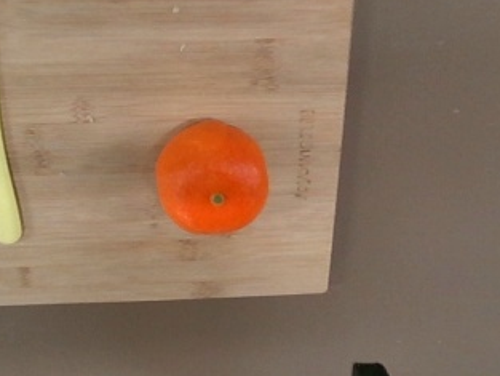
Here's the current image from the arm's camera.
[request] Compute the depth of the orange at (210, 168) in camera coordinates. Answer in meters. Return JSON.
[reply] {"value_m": 0.380}
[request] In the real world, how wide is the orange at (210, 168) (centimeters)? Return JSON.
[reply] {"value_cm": 7.1}
